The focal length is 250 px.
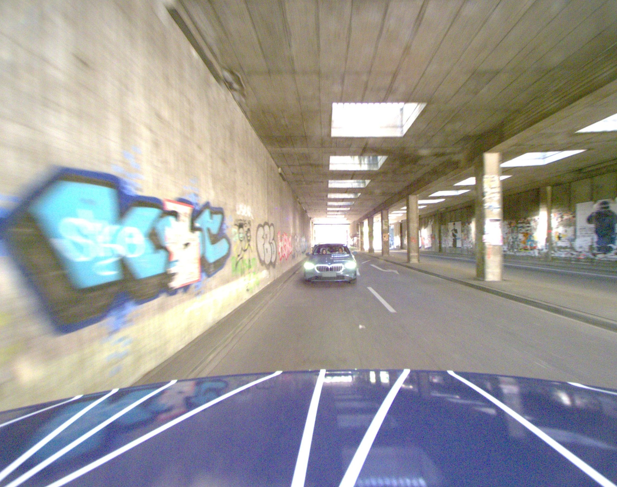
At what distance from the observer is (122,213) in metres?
2.73

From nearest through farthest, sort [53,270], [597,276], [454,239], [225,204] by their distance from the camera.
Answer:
[53,270], [225,204], [597,276], [454,239]

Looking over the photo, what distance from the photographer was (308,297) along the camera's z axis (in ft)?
24.9

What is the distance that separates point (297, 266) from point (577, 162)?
15065 millimetres

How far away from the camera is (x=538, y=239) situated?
1483 cm

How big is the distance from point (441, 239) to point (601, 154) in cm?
1917

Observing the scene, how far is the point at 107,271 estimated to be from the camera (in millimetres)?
2528

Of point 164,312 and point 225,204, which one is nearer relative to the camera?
point 164,312

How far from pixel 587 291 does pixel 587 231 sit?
28.0 feet

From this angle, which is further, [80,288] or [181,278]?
[181,278]

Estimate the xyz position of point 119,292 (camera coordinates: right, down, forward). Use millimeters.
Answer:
(-1898, 501, 2630)

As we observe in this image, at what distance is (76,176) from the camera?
2.27 metres

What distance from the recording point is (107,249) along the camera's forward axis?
99.8 inches

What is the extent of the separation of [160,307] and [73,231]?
4.54 feet

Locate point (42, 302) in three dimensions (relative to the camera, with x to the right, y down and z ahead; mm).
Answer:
(-1962, 440, 1966)

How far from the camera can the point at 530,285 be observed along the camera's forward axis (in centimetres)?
766

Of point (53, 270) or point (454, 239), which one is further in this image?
point (454, 239)

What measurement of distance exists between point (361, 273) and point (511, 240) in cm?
1300

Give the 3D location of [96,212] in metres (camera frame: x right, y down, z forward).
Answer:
(-1.95, -0.29, 2.43)

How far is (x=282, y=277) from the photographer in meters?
11.5

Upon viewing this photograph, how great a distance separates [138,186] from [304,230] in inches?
829

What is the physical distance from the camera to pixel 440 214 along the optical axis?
2797 cm

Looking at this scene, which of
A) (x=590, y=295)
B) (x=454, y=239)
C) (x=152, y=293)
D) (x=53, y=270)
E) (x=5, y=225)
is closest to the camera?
(x=5, y=225)
